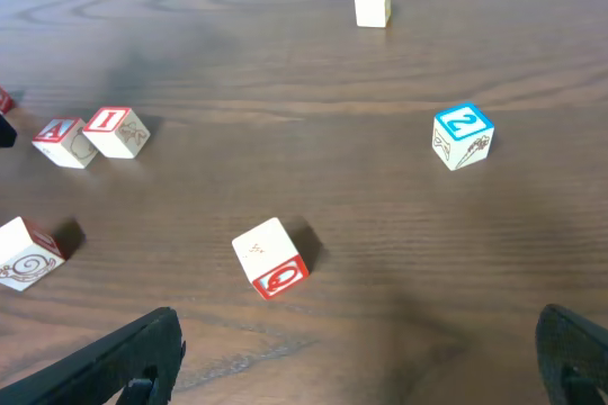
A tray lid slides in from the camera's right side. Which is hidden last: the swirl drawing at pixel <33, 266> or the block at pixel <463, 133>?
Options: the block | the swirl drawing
the swirl drawing
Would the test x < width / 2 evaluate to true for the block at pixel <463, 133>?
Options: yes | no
no
